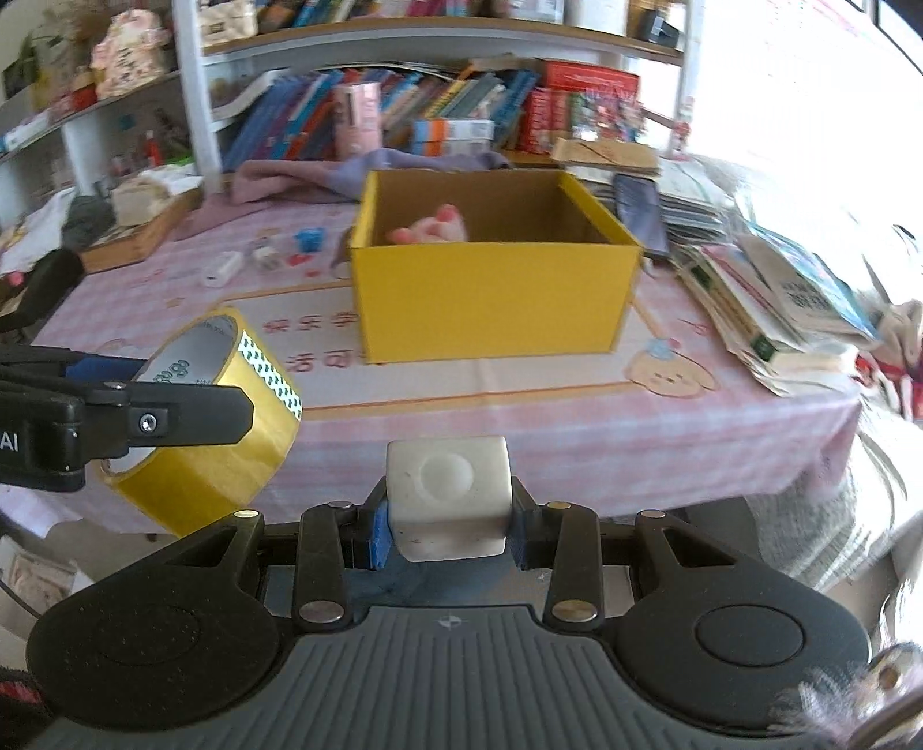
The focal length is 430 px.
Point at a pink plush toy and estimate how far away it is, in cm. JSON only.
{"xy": [433, 227], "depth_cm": 44.1}
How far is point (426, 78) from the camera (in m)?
0.689
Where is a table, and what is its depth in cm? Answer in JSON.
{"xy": [576, 426], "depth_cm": 34.8}
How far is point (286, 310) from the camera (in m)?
0.458
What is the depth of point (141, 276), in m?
0.542
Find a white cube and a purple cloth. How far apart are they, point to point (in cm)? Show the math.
White cube: at (448, 495), depth ≈ 11.8 cm
Purple cloth: at (323, 173), depth ≈ 64.4 cm
Offset in the image plane ≈ 43.8 cm
Depth offset = 64.4 − 11.8 = 52.6 cm
Total distance = √(offset in the image plane² + depth offset²) = √(43.8² + 52.6²) = 68.4 cm
